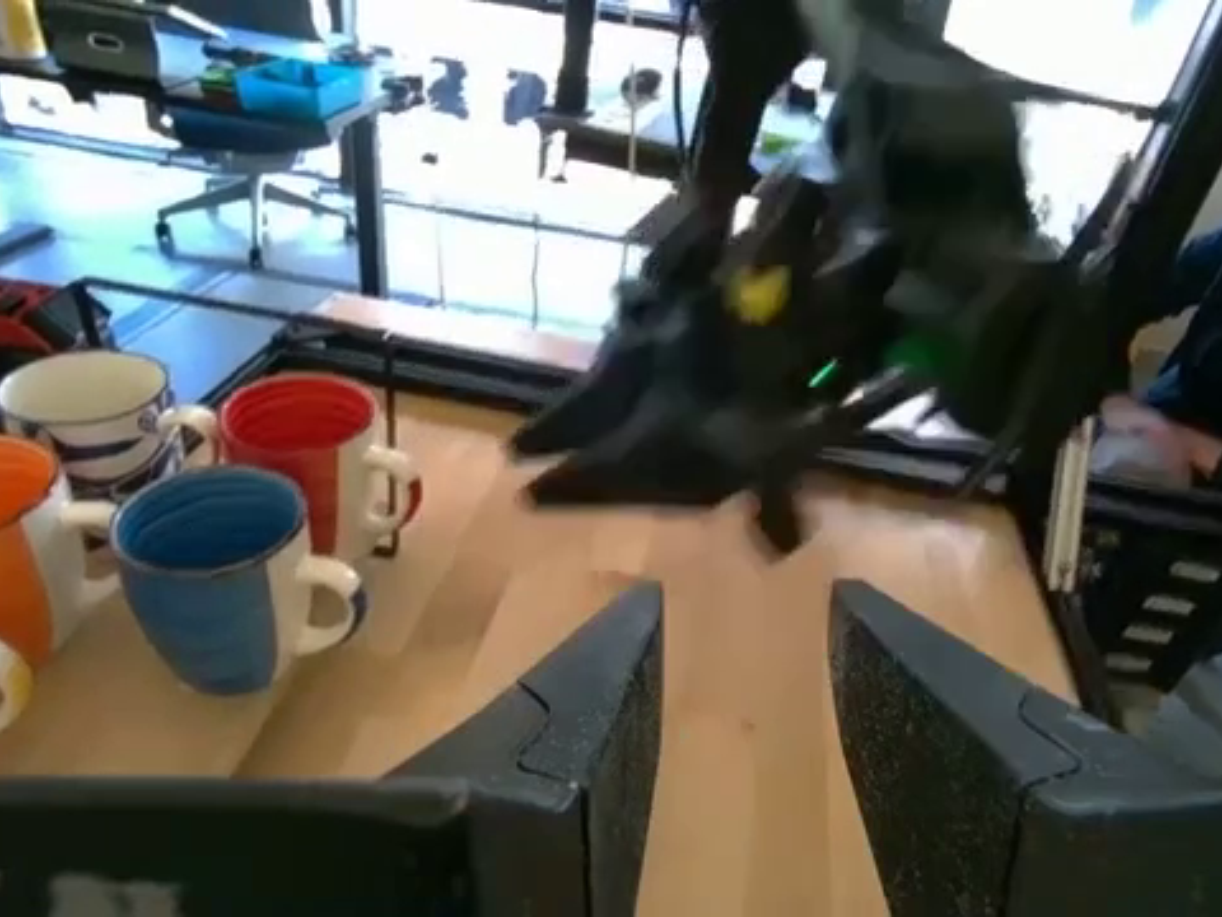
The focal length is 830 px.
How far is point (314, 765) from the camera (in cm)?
46.2
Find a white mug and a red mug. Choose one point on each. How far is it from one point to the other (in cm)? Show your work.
White mug: pixel (85, 398), depth ≈ 45.8 cm
Red mug: pixel (299, 421), depth ≈ 50.4 cm
Offset across the image ≈ 10.2 cm
Depth offset = 50.4 − 45.8 = 4.6 cm
Distance = √(offset across the image² + depth offset²) = √(10.2² + 4.6²) = 11.2 cm
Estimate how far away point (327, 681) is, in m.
0.510
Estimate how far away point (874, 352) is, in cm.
35.0
